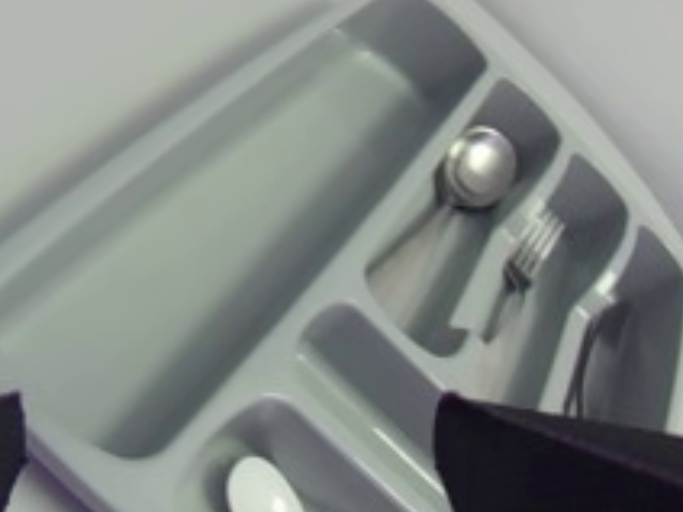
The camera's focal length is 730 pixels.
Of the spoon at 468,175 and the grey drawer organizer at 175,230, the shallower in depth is the grey drawer organizer.
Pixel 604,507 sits 0.068m from the camera.
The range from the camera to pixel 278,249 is 0.331m.
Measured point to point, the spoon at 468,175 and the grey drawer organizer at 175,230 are 0.194m apart.
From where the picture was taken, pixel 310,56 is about 0.365m away.
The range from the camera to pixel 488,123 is 0.454m.
